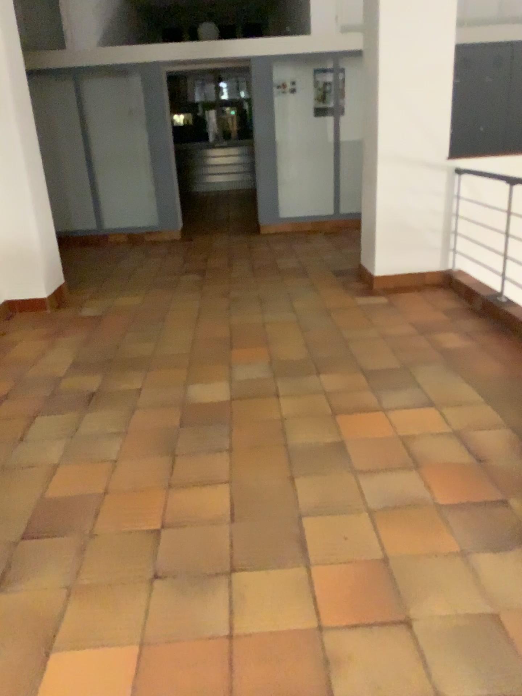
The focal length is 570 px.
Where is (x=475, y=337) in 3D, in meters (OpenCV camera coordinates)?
(1.38, -0.02, 3.66)

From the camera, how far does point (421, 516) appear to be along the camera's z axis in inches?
80.5

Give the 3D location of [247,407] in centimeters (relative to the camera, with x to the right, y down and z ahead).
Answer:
(-6, 35, 293)

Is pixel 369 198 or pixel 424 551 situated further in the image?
pixel 369 198

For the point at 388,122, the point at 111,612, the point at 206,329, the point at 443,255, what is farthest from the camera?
the point at 443,255

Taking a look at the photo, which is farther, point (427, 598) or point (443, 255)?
point (443, 255)

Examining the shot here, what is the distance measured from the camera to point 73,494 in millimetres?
2301

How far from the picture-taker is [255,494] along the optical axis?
2229 millimetres

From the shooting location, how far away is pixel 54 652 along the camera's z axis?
1596 millimetres

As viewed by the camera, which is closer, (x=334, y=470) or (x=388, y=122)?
(x=334, y=470)

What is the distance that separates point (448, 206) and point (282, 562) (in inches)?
146

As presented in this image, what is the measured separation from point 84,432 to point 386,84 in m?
3.39

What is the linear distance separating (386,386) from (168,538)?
5.00 ft

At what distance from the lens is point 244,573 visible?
6.02 feet

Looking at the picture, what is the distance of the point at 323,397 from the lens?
2996mm

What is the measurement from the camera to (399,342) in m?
3.66

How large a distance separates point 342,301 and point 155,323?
1.49 metres

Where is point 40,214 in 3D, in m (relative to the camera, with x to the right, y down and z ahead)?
(-1.80, -1.03, 4.68)

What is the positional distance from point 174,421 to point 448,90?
3.43 meters

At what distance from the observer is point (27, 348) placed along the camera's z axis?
3.96 metres

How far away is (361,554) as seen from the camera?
6.18ft

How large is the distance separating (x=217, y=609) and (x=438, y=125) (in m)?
4.03

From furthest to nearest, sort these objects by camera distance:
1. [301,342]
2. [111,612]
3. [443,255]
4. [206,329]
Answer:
[443,255] → [206,329] → [301,342] → [111,612]
